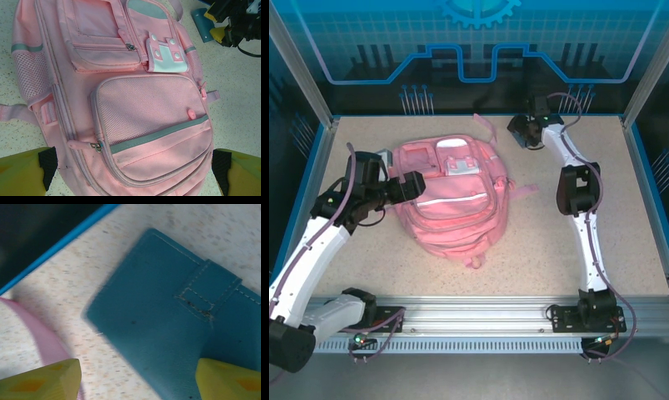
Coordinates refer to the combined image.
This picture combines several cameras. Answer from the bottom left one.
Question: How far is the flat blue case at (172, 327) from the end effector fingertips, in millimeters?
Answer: 33 millimeters.

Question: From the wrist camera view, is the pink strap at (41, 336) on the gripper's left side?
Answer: Yes.

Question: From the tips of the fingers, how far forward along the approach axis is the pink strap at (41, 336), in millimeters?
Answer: 63 millimeters.

